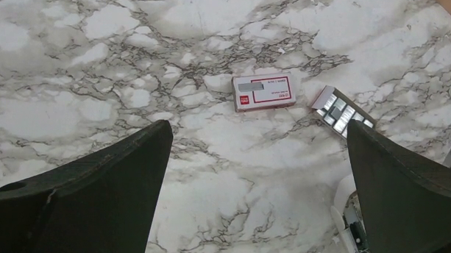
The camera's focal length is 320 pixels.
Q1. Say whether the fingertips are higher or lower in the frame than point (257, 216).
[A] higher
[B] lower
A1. A

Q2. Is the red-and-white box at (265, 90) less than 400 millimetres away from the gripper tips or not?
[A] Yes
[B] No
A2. A

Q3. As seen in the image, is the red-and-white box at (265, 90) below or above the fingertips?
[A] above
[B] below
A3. A

